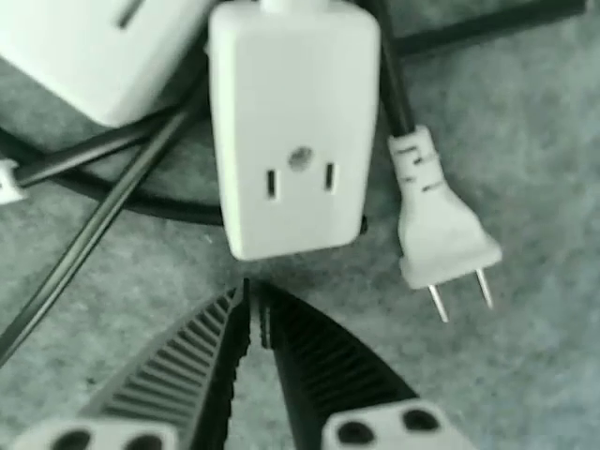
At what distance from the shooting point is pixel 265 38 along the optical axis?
0.226ft

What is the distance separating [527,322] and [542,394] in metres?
0.031

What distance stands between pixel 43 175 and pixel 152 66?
43 millimetres

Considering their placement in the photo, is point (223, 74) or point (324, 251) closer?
point (223, 74)

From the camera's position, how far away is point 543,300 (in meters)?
0.126

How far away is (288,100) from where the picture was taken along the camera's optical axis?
0.074 m

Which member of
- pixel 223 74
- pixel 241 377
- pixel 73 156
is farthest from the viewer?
pixel 241 377

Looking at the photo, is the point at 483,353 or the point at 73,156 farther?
the point at 483,353

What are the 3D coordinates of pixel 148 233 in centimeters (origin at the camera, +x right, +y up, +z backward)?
(-4.0, -0.2, -11.3)

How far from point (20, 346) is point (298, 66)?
0.346 ft

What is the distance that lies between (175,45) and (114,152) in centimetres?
3.5

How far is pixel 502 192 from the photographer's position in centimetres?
11.2

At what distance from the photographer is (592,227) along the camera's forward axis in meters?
0.117

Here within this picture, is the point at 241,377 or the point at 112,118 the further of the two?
the point at 241,377

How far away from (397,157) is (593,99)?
0.052 meters

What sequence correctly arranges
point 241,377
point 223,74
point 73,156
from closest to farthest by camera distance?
point 223,74
point 73,156
point 241,377

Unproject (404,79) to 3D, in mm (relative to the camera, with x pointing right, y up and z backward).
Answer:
(25, 34, -100)

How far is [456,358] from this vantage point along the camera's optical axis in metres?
0.133

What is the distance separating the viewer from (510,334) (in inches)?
5.13

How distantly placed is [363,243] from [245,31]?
0.216 feet

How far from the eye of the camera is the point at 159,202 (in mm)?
108

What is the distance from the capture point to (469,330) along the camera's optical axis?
0.129 meters

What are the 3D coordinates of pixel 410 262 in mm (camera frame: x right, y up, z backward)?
(29, -10, -108)
